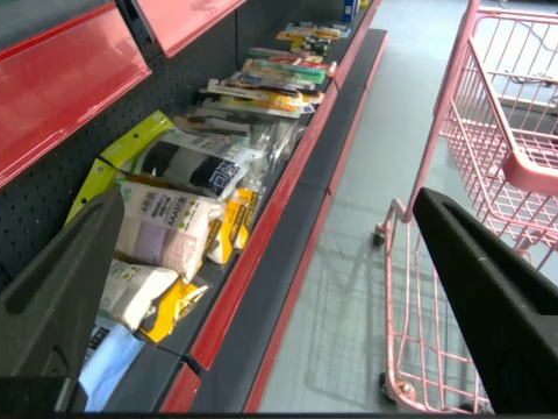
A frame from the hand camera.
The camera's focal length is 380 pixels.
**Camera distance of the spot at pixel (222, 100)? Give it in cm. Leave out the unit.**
91.1

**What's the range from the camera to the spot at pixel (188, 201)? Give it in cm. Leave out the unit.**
56.0

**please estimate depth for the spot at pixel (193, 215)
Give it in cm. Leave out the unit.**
54.8

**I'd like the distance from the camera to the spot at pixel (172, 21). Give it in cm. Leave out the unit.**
22.2

